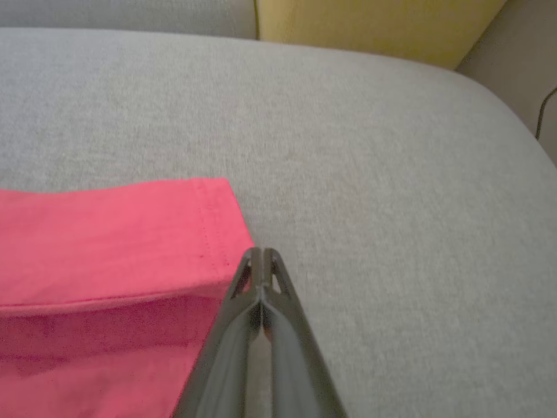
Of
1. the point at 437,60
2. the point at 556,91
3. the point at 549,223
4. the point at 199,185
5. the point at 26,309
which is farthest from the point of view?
the point at 437,60

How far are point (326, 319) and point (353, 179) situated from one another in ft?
0.331

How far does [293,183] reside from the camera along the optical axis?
0.194 m

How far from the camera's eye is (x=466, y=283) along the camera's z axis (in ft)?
0.595

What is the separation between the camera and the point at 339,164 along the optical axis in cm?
21.2

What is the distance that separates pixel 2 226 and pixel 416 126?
0.292 m

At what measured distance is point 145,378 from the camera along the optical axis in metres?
0.108

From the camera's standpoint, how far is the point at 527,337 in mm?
171

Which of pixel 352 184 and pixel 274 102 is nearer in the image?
pixel 352 184

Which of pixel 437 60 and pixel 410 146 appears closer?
pixel 410 146

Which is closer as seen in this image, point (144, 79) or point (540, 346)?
point (540, 346)

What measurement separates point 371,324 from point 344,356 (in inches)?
0.93

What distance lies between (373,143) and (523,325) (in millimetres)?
155

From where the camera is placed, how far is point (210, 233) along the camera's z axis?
12.1cm

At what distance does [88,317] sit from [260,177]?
123 mm

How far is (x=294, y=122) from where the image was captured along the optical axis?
0.228 metres

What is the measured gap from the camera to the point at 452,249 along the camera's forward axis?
19.3 centimetres

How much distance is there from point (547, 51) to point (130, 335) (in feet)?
1.650

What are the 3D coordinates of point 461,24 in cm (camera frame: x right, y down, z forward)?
(24.9, -25.1, 41.6)

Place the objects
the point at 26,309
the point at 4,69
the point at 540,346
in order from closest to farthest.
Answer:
1. the point at 26,309
2. the point at 540,346
3. the point at 4,69

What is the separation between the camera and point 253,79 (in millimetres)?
253

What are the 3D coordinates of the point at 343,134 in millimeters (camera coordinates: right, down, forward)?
(50, -58, 232)

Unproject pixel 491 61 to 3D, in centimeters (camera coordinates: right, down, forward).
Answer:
(29.7, -20.5, 42.4)
